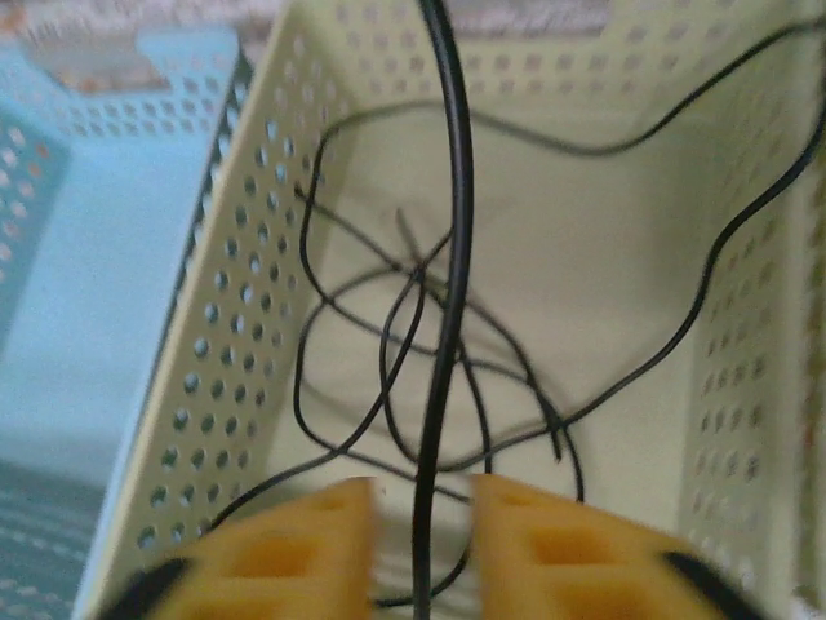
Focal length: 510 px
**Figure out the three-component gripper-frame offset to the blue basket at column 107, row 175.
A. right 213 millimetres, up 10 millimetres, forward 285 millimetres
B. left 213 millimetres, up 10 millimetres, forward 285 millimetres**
B.

